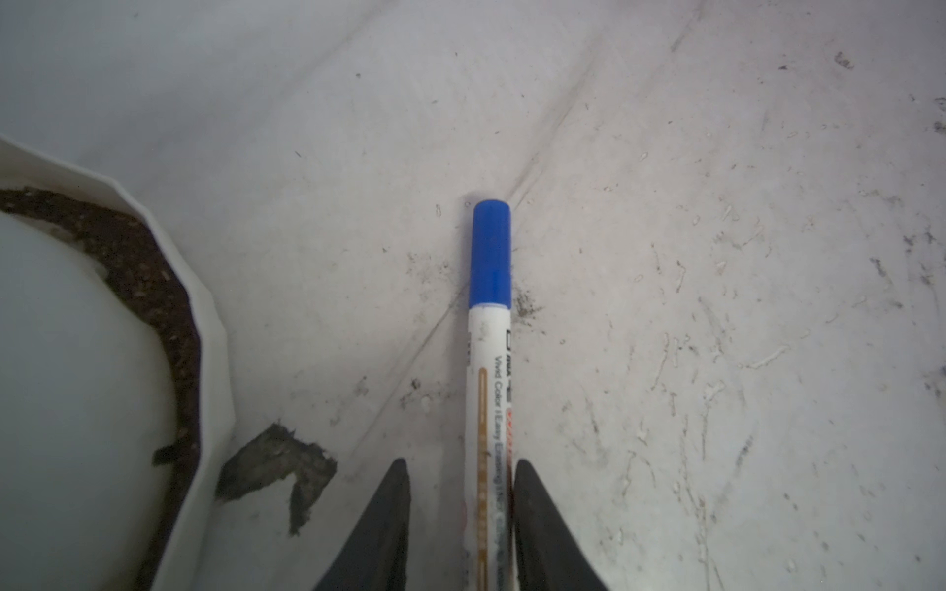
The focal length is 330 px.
**Is the blue cap at (490, 265) thinner than 26 mm across?
A: No
B: Yes**
B: Yes

**Which is it in the photo: is the blue cap at (490, 265) up or down from the white marker pen at (488, 476)?
A: down
B: up**
B: up

